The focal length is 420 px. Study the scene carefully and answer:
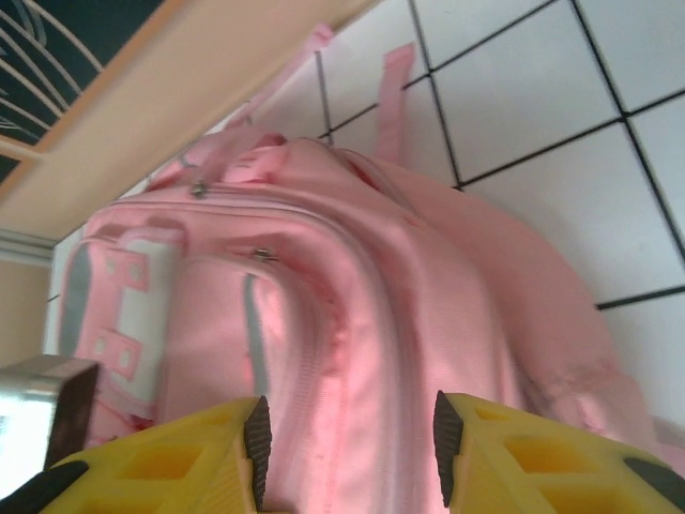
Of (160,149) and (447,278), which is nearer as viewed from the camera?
(447,278)

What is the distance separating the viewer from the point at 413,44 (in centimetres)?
33.9

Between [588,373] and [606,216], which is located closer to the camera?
[588,373]

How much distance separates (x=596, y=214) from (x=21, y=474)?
285 millimetres

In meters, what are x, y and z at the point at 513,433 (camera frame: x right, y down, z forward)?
(0.029, 0.029, 0.070)

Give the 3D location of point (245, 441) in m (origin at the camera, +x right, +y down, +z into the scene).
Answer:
(-0.018, 0.033, 0.076)

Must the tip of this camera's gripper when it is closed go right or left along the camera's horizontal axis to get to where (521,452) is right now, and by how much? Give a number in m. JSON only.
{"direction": "right", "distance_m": 0.027}

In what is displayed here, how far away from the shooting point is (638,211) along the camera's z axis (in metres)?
0.223

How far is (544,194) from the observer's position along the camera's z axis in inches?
10.03

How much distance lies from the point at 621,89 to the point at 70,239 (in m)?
0.768

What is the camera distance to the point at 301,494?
0.587 feet

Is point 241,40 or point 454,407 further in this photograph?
point 241,40

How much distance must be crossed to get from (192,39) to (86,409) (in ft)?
1.216

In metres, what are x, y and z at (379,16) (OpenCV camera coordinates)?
(0.033, -0.215, 0.368)

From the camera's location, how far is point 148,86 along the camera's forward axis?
1.497 feet

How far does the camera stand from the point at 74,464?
6.3 centimetres

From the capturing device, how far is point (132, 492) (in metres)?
0.057

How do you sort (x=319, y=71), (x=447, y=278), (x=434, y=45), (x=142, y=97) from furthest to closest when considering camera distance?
1. (x=142, y=97)
2. (x=319, y=71)
3. (x=434, y=45)
4. (x=447, y=278)

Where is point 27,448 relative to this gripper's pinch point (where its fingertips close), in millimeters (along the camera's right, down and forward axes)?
(-108, 28, 48)

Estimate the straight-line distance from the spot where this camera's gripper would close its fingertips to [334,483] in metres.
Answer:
0.095

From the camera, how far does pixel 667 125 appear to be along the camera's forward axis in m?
0.224

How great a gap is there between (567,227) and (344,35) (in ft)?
0.895

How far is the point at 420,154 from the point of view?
0.314 meters

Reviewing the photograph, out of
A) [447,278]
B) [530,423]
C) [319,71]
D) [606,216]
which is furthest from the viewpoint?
[319,71]

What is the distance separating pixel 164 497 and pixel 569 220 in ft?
0.820

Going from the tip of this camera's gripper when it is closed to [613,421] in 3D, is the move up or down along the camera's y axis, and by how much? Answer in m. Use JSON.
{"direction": "down", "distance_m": 0.035}

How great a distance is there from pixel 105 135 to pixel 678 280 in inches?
22.79
